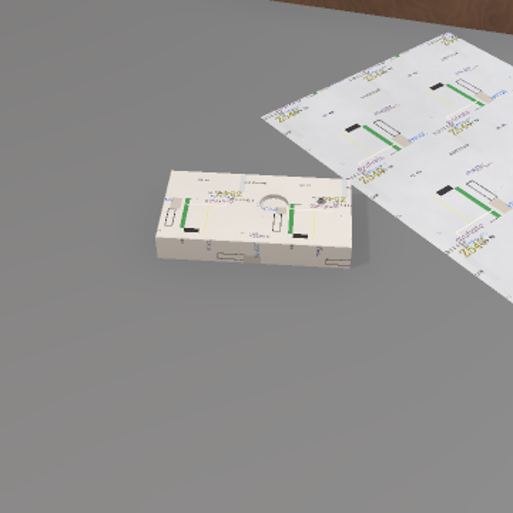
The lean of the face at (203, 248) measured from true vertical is 0°.
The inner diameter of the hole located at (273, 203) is 19 mm.
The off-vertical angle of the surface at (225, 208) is 90°.
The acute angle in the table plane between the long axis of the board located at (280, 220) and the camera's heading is 86°.
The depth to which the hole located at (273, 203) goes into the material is 3 mm.
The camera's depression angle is 45°.
